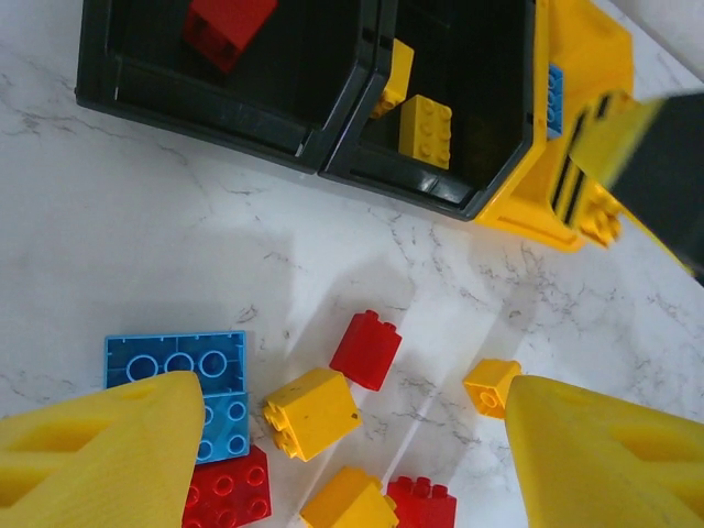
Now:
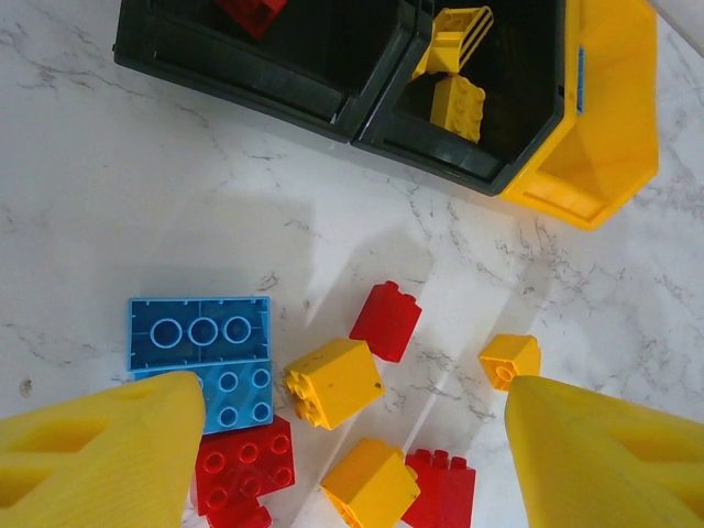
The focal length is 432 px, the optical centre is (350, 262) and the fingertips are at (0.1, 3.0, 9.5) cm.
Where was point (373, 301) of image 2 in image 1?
[352, 331]
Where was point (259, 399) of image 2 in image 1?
[234, 432]
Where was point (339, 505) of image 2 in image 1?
out of view
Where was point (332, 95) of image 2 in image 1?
[295, 129]
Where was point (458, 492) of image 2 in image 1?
[438, 521]
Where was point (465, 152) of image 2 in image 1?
[435, 179]
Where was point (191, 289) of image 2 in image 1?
[169, 324]
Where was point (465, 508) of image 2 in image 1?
out of view
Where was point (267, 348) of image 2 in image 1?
[243, 381]
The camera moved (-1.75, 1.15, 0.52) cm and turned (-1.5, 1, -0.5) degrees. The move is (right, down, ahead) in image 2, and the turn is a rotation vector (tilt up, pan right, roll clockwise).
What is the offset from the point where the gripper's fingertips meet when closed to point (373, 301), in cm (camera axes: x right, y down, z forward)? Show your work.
Same point in image 1: (352, 331)
Lens distortion: small
Corrected for the turn = (352, 331) rotated by (1.5, -1, 0.5) degrees = (344, 319)
Shift in x = 344 - 373 = -29 px
Pixels from centre = 344 - 350 = -6 px
Depth = (focal length * move right - pixels from centre * move ahead) / shift = (432 * (-1.75) - (-6) * 0.52) / (-29) = (-756 - (-3.12)) / (-29) = -752.88 / (-29) = 26.0 cm
Right of the camera = (x - centre x) * depth / focal length = (373 - 350) * 26.0 / 432 = 1.4 cm
Down from the camera = (y - centre y) * depth / focal length = (301 - 262) * 26.0 / 432 = 2.3 cm
From the fingertips = (right, down, depth) - fingertips = (1.4, 2.3, 26.0) - (0.1, 3.0, 9.5) = (1.3, -0.7, 16.5) cm
Is that point where the fingertips would close? no
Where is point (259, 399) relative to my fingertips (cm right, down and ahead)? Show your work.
Same point in image 1: (234, 432)
Lens distortion: small
Corrected for the turn = (234, 432) rotated by (1.5, -1, 0.5) degrees = (226, 419)
Shift in x = 226 - 259 = -33 px
Pixels from centre = 226 - 350 = -124 px
Depth = (focal length * move right - pixels from centre * move ahead) / shift = (432 * (-1.75) - (-124) * 0.52) / (-33) = (-756 - (-64.48)) / (-33) = -691.52 / (-33) = 21.0 cm
Right of the camera = (x - centre x) * depth / focal length = (259 - 350) * 21.0 / 432 = -4.4 cm
Down from the camera = (y - centre y) * depth / focal length = (399 - 262) * 21.0 / 432 = 6.7 cm
From the fingertips = (right, down, depth) - fingertips = (-4.4, 6.7, 21.0) - (0.1, 3.0, 9.5) = (-4.5, 3.7, 11.5) cm
Is that point where the fingertips would close? no
